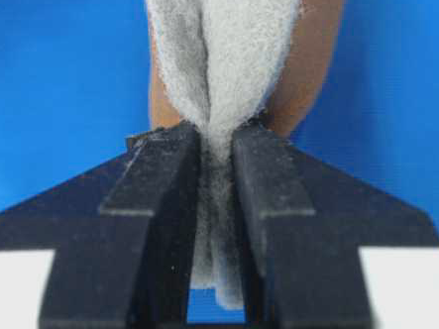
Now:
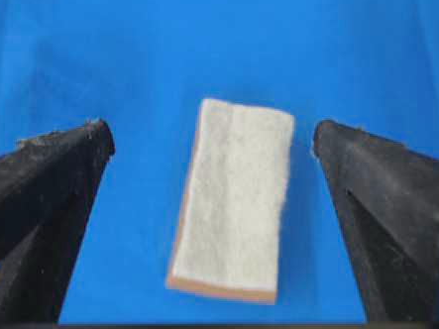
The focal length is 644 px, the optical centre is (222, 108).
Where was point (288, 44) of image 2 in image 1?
out of view
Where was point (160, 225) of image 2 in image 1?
hidden
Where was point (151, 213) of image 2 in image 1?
hidden
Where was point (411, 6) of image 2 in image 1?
out of view
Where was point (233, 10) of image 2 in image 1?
out of view
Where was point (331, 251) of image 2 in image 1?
out of view
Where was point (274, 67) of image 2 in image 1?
out of view
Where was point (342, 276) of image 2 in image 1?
out of view
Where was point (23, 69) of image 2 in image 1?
out of view
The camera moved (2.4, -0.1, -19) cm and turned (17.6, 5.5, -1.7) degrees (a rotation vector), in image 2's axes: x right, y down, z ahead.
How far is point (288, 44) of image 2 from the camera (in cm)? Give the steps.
Same point in image 1: out of view, so can't triangulate
Depth by eye ≈ 43.5 cm
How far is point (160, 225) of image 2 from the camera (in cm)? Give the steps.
Same point in image 1: hidden, so can't triangulate
Depth by eye ≈ 37.0 cm
